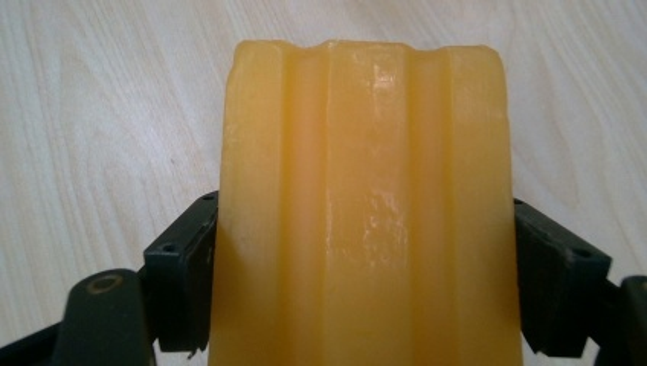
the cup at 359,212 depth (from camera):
3.0 in
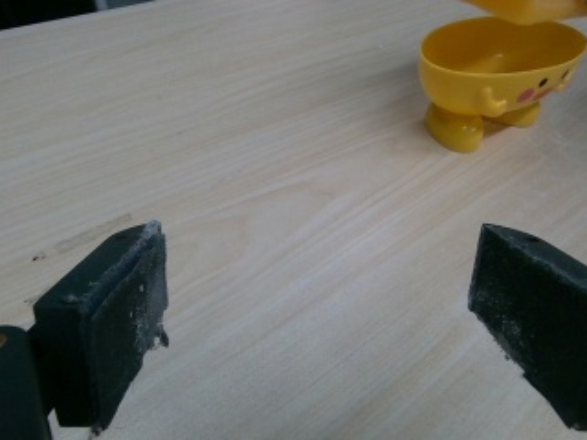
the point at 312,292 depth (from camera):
7.6 in
